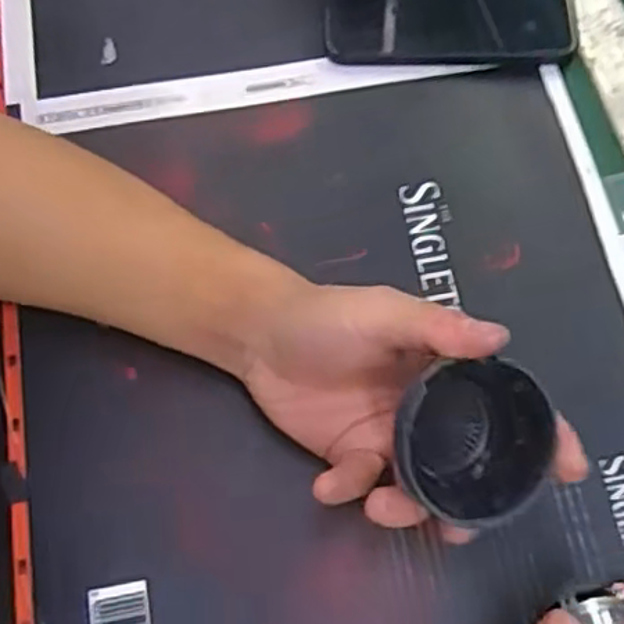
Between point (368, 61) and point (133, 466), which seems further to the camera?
point (368, 61)

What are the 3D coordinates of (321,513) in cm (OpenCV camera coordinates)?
(0.4, 9.4, 40.6)

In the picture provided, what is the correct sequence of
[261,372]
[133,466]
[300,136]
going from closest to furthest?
1. [261,372]
2. [133,466]
3. [300,136]

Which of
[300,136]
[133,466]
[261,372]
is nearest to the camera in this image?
[261,372]

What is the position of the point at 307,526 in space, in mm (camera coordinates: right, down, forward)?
(-2, 99, 405)

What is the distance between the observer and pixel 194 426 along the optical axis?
422 mm

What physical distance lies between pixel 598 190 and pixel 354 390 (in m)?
0.188

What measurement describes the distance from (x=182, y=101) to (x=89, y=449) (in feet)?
0.646

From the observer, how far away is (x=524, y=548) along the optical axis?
395 millimetres

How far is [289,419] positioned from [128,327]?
92 millimetres

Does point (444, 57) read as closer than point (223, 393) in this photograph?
No

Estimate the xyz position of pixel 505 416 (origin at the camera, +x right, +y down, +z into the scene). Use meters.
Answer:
(0.075, 0.040, 0.329)

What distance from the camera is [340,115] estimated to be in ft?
1.564

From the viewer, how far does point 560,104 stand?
1.526ft

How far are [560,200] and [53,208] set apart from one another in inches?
10.19

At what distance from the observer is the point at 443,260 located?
17.59 inches

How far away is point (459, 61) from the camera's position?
1.567ft

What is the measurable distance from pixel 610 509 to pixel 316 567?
0.140 m

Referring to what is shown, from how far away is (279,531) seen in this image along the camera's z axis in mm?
405

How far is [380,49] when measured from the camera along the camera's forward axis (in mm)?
480

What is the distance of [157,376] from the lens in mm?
427

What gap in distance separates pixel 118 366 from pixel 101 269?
0.209 ft

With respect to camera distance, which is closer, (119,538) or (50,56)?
(119,538)
